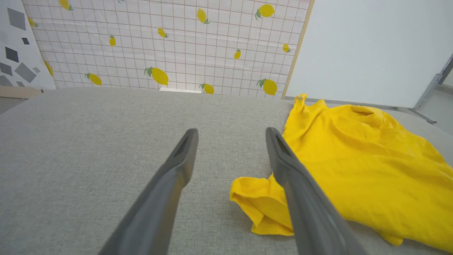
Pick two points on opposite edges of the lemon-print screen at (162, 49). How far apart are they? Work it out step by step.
True size ≈ 124.9 cm
Edge pixels: (39, 49), (297, 49)
Size in the image = 297 - 39 = 258 px
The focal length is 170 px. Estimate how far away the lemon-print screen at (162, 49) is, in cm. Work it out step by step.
Distance = focal length × true size / size in the image = 170 × 124.9 / 258 = 82.3 cm
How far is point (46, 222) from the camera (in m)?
0.155
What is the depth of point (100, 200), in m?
0.178
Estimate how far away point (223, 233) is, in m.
0.167
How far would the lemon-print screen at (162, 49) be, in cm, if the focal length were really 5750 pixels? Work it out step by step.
Distance = focal length × true size / size in the image = 5750 × 124.9 / 258 = 2783.6 cm
